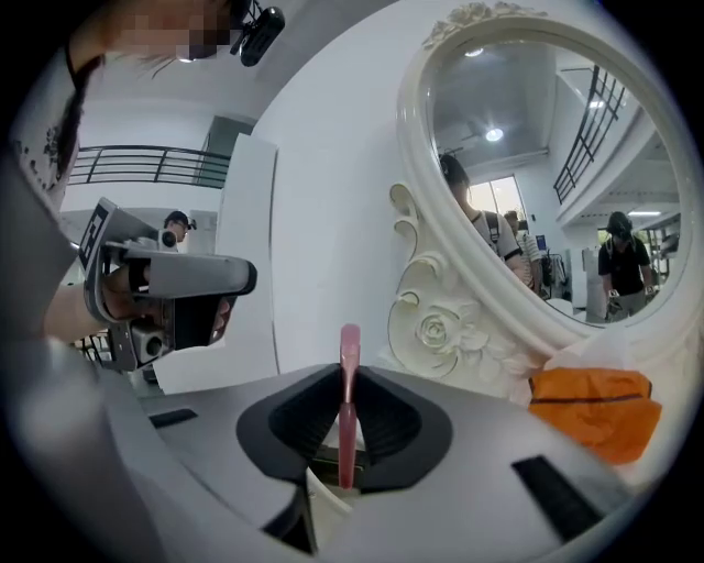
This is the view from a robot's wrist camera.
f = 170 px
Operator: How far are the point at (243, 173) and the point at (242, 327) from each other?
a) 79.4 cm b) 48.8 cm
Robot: a
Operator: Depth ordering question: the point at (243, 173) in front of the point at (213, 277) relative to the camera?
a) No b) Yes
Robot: a
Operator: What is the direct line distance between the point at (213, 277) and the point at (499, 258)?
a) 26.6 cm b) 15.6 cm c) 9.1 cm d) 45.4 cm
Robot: a
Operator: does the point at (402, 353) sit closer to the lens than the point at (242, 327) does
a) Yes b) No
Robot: a
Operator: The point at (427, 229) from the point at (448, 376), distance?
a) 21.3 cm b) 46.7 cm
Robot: a
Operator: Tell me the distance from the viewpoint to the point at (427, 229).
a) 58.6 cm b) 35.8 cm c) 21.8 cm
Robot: c
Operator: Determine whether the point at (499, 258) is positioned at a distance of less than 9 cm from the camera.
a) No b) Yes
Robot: a
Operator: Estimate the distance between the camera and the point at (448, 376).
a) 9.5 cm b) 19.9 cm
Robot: b
